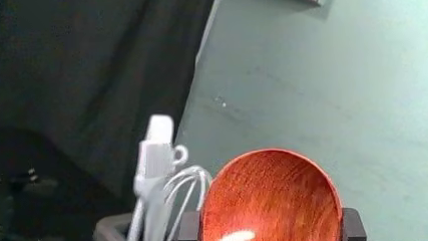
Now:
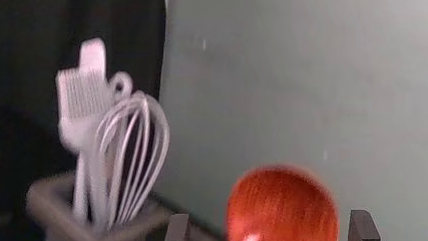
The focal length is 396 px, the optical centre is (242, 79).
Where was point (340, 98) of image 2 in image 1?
[339, 177]
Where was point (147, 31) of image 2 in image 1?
[175, 85]
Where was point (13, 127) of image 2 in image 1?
[45, 153]
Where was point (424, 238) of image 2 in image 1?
out of view
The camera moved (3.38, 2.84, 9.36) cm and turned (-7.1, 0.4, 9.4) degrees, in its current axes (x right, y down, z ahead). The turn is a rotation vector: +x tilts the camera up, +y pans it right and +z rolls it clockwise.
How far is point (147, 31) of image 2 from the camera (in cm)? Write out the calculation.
Same point in image 1: (175, 85)
Lens distortion: small
Corrected for the turn = (175, 85) rotated by (7.1, -0.4, -9.4) degrees = (170, 47)
Disparity in x = 170 − 147 = 23 px
Pixels from centre = 170 − 242 = -72 px
Depth = (focal length × move right − pixels from centre × move ahead) / disparity = (396 × 3.38 − (-72) × 9.36) / 23 = (1338.48 − (-673.92)) / 23 = 2012.4 / 23 = 87.5 cm
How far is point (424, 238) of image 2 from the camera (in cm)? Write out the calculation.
Same point in image 1: out of view, so can't triangulate
Depth by eye ≈ 67.9 cm
